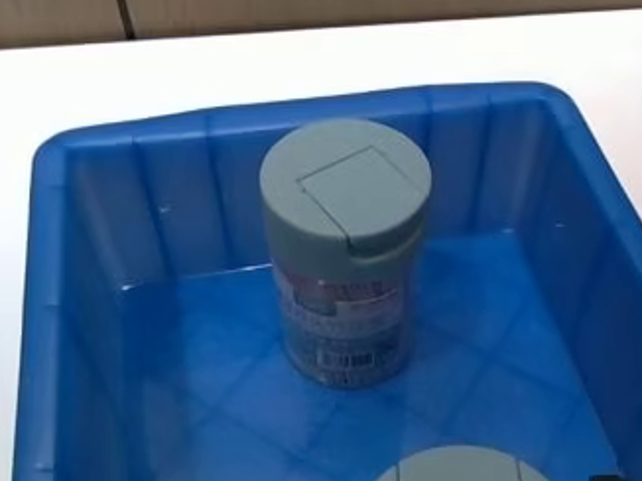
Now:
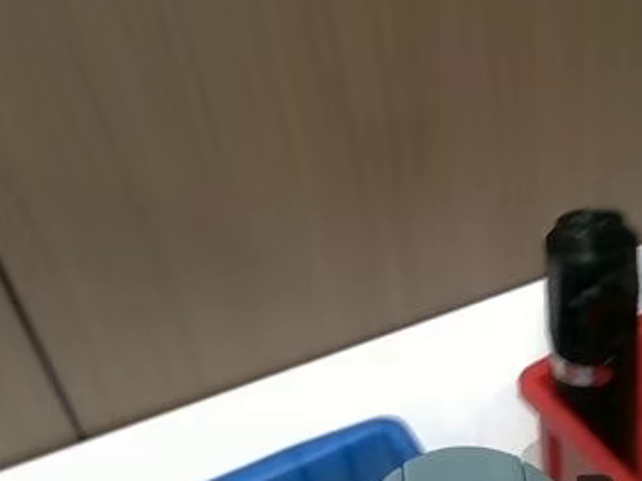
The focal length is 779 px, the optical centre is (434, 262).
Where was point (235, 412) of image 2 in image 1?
[321, 56]
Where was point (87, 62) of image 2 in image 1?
out of view
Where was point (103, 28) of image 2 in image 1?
out of view
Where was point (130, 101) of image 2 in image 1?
out of view
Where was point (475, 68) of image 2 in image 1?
out of view
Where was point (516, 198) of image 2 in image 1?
out of view
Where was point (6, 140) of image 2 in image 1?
out of view
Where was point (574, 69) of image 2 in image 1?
out of view
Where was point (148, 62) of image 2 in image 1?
out of view
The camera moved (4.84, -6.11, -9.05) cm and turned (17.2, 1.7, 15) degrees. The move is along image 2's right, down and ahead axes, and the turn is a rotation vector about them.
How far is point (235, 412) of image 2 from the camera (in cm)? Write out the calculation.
Same point in image 1: (321, 56)
Lens distortion: small
With the camera's turn undone = (321, 56) rotated by (-17.2, -1.7, -15) degrees = (282, 330)
Shift in y = 330 − 412 = -82 px
Pixels from centre = 330 − 262 = 68 px
Depth = (focal length × move down − pixels from centre × move ahead) / shift = (779 × (-6.11) − 68 × (-9.05)) / (-82) = (-4759.69 − (-615.4)) / (-82) = -4144.29 / (-82) = 50.5 cm
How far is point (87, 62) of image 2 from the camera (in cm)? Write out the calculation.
Same point in image 1: out of view, so can't triangulate
Depth by eye ≈ 39.4 cm
